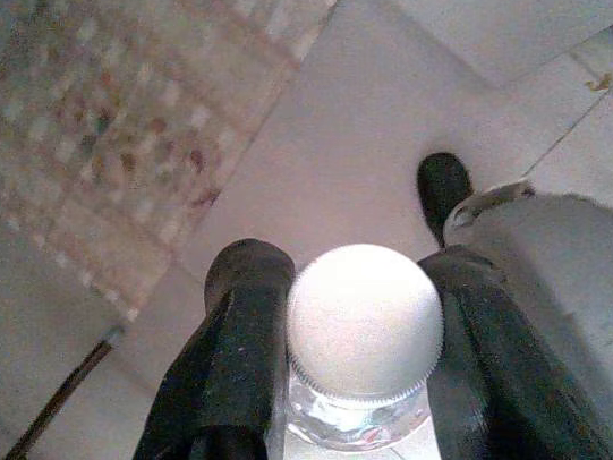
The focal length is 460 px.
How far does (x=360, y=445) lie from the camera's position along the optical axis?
0.325ft

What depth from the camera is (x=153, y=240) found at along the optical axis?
74.4cm

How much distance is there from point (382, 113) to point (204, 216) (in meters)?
0.30

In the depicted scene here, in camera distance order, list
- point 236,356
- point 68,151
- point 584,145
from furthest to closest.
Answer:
1. point 68,151
2. point 584,145
3. point 236,356

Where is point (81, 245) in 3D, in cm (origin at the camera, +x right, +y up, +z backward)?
(-37.3, -2.6, -77.6)

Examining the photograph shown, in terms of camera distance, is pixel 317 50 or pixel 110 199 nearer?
pixel 317 50

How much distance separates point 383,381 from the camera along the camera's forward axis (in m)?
0.08

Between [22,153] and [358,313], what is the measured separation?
0.84m

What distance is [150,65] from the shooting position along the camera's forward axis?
0.68 metres

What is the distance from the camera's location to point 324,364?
78 mm

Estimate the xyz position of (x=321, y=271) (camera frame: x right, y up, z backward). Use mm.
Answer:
(3, -8, -85)

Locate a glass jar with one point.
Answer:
(363, 347)

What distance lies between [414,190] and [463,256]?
0.56 metres

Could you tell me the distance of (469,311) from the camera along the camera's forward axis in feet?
0.24

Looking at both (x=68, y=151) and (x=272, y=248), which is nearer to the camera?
(x=272, y=248)

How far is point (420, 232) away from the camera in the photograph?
2.121ft

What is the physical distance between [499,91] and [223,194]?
0.41 m

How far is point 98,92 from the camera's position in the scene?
706 mm
